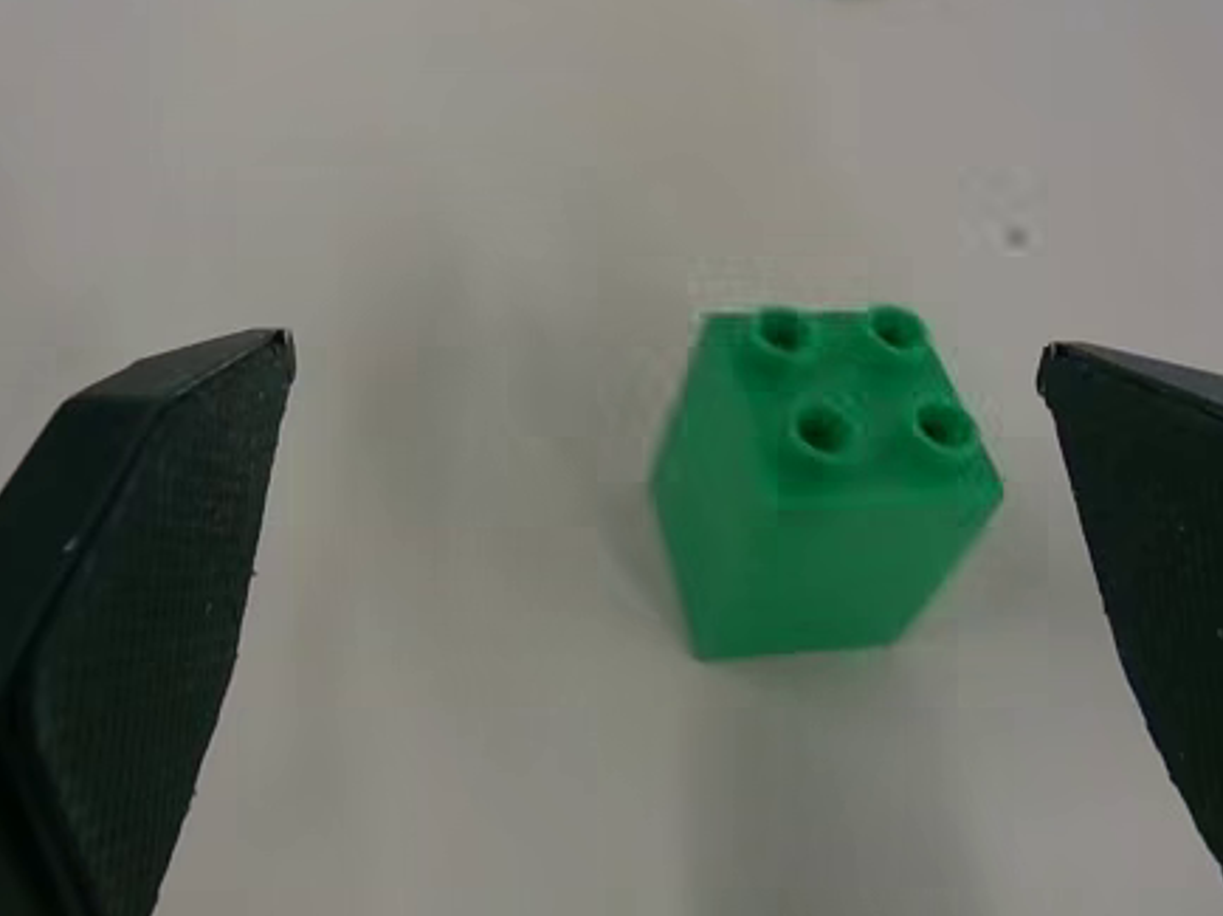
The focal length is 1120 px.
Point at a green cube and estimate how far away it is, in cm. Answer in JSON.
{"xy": [824, 480], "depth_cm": 13.5}
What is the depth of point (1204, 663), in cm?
7.6
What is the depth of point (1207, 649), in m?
0.076
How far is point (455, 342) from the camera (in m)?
0.187
